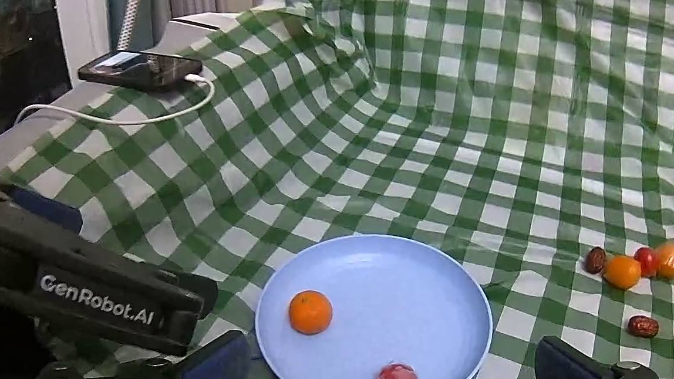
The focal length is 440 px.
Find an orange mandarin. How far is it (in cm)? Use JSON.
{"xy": [310, 312], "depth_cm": 35.7}
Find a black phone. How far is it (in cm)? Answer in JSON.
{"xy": [141, 68], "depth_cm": 41.8}
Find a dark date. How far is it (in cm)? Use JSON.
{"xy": [643, 325], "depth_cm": 37.2}
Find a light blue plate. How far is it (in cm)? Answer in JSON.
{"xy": [373, 264], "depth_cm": 43.3}
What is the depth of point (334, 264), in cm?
42.7
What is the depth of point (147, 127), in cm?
38.6
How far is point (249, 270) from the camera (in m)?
0.414
